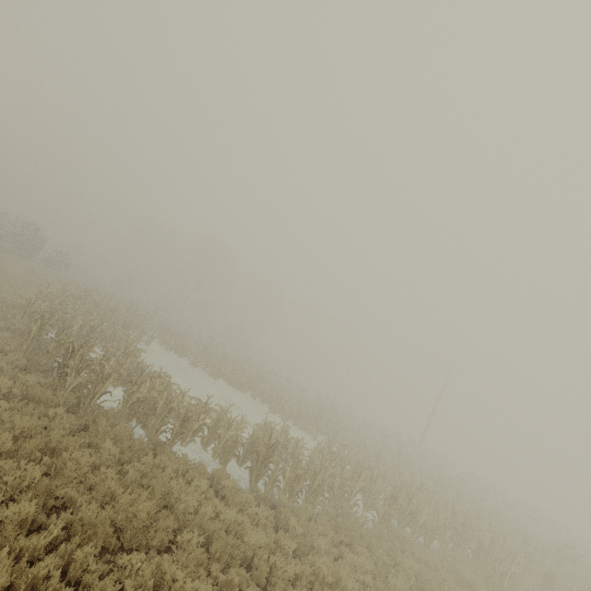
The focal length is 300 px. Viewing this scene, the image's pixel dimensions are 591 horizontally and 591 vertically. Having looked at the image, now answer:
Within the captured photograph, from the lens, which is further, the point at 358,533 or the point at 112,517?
the point at 358,533

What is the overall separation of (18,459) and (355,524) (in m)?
9.74

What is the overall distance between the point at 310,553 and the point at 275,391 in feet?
58.7

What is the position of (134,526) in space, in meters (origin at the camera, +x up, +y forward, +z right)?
(-4.53, 5.79, -3.15)

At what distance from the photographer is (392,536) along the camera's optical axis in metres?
11.0

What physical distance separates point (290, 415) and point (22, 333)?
16.0 meters

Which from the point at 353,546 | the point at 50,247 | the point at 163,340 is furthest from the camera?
the point at 50,247

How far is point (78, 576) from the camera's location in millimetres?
4820

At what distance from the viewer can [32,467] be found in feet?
18.9

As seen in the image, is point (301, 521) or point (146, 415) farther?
point (146, 415)

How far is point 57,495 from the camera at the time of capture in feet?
19.3

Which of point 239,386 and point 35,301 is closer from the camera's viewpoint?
point 35,301

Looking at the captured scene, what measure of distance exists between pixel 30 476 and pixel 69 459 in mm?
1408

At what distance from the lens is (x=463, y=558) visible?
473 inches

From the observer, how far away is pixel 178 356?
2405cm

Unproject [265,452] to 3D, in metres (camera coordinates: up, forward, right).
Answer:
(-5.44, 10.27, -1.04)

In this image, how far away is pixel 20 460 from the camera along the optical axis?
6.27m

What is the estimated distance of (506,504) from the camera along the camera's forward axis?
91.1ft

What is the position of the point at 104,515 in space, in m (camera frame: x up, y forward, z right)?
(-3.97, 5.33, -3.44)

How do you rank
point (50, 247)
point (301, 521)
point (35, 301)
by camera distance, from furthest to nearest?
point (50, 247) > point (35, 301) > point (301, 521)
